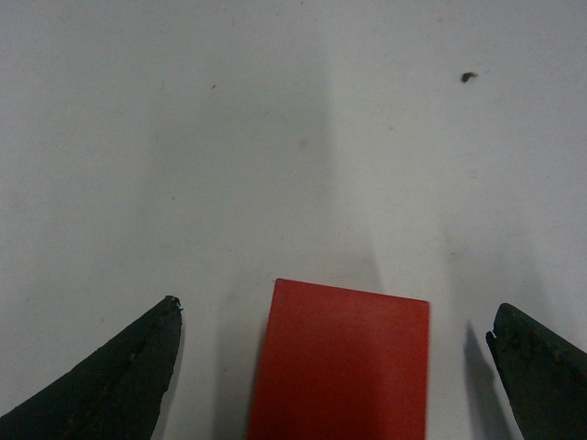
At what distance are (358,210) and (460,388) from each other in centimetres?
6.2

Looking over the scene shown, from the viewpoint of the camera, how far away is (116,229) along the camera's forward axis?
0.127 m

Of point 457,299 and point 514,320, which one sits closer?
point 514,320

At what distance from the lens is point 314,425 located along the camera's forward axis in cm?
7.3

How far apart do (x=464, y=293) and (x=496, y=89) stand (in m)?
0.085

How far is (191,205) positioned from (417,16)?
126 mm

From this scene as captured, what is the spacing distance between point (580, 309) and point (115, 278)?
0.479 ft

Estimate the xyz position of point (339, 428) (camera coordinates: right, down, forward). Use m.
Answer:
(0.009, 0.041, 0.073)

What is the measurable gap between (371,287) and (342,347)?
1.57 inches

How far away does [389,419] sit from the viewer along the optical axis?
0.074 m

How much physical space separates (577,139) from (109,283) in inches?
6.78

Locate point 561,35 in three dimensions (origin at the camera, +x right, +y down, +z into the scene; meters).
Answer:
(0.113, -0.078, 0.157)

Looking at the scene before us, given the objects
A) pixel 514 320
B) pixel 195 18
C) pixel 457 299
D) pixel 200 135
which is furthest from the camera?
pixel 195 18

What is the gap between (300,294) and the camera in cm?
8.3

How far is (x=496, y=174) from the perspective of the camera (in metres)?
0.132

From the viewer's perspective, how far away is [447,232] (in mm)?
123

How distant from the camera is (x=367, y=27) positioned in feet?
0.525

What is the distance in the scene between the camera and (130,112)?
0.146m

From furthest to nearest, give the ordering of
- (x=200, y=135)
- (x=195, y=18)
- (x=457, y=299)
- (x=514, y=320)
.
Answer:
(x=195, y=18), (x=200, y=135), (x=457, y=299), (x=514, y=320)

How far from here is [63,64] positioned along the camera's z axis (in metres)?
0.156

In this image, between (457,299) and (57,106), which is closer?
(457,299)

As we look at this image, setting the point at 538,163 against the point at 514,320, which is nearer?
the point at 514,320

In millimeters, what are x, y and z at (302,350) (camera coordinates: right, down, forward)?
(2, 28, 79)
